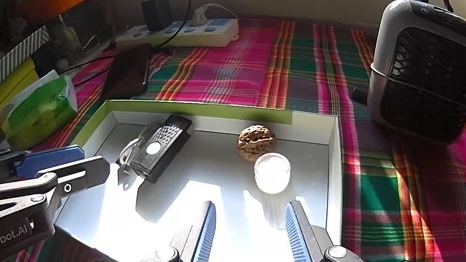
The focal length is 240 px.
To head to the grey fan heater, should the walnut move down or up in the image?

up

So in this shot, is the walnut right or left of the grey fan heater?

left

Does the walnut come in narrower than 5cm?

yes

